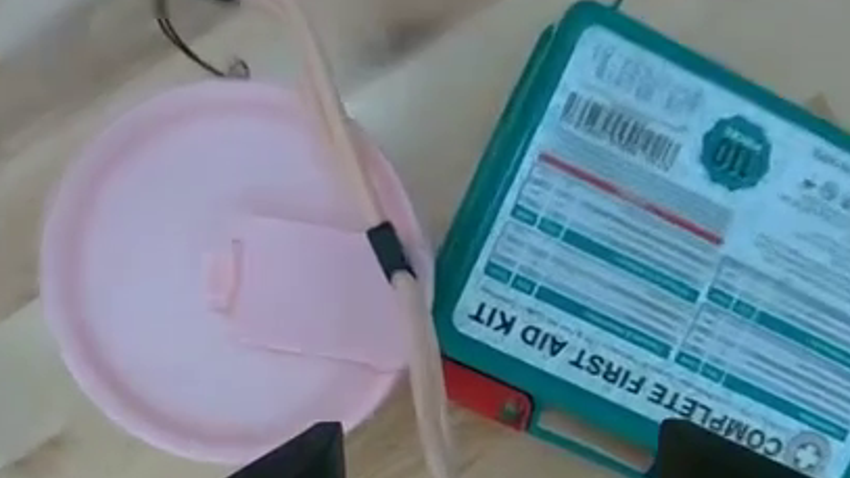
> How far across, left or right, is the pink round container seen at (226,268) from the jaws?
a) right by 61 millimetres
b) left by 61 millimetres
b
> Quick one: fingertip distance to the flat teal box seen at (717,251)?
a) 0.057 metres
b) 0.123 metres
b
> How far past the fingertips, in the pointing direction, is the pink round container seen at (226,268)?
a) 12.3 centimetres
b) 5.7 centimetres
b
